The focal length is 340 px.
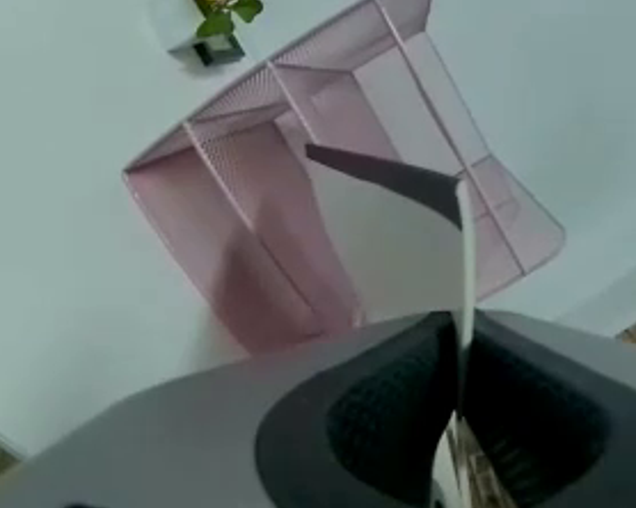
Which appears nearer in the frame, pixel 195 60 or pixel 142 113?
pixel 142 113

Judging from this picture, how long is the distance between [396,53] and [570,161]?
47.2 cm

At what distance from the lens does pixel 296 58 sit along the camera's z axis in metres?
0.23

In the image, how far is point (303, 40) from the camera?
7.63 inches

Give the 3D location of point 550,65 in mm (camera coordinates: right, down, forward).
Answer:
(420, -346, 475)

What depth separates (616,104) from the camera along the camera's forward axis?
488 mm

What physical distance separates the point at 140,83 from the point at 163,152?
104 millimetres

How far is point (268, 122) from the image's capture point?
51.5 centimetres

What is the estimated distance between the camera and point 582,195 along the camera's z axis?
24.81 inches

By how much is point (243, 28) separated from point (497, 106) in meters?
0.49

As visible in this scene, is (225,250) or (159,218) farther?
(225,250)

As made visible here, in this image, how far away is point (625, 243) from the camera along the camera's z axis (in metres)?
0.63

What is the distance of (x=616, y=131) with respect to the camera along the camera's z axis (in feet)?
1.72

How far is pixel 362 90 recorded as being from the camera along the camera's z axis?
47.8 cm

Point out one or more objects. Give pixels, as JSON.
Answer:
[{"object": "notebook", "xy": [463, 264]}, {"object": "organizer", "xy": [264, 204]}]

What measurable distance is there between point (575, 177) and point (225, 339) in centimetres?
73.4

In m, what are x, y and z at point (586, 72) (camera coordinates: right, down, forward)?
(0.510, -0.343, 0.465)

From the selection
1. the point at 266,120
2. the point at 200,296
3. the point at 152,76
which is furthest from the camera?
the point at 266,120
